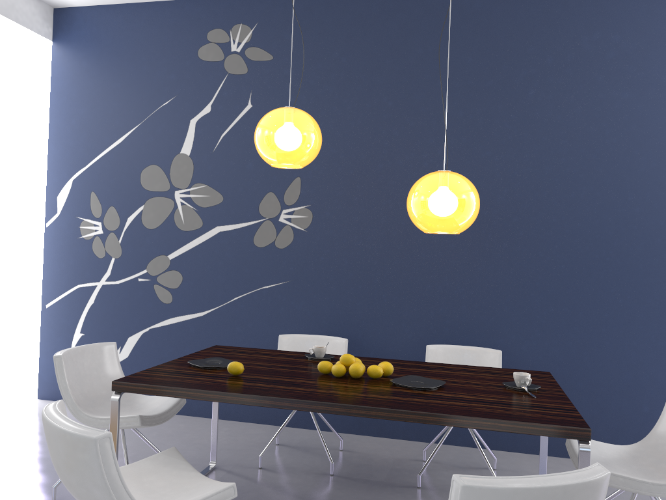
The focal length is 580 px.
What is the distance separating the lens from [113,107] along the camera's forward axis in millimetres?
5019

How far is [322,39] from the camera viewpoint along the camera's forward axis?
4601mm

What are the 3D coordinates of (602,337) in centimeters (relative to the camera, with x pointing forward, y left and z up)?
(410, -192, -62)

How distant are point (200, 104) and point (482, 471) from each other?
3.55 m

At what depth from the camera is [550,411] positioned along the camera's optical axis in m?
2.40

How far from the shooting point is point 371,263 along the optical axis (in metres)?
4.49

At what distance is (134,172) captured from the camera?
4.96m

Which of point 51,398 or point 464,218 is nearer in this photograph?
point 464,218

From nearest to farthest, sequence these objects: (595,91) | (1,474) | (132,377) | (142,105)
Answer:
(132,377)
(1,474)
(595,91)
(142,105)

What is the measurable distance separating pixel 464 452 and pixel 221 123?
320 cm

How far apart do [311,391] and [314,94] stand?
2.76 m

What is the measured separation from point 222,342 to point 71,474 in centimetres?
285

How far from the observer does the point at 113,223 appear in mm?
5004

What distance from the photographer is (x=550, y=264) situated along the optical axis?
4188 mm

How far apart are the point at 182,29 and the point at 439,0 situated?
7.04 ft

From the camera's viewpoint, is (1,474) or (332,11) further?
(332,11)

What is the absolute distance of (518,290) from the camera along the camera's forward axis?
13.9ft

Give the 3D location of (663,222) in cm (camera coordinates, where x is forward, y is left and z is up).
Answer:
(402, -230, 19)

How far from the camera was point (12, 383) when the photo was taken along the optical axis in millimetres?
5259

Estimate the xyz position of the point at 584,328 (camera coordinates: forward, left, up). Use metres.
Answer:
(4.13, -1.80, -0.56)

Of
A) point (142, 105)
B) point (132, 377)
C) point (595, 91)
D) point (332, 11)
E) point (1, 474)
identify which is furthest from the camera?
point (142, 105)

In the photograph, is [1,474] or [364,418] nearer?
[1,474]

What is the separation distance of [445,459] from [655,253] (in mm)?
2053
